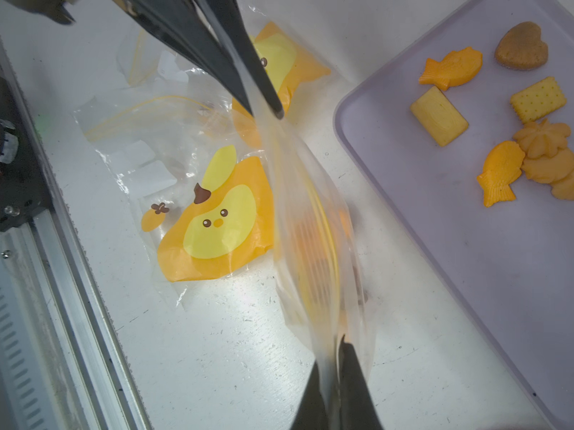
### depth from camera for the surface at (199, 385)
26.5 cm

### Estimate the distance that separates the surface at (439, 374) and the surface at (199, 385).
24.7 cm

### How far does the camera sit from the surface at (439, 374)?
21.6 cm

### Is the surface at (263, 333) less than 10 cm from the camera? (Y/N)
N

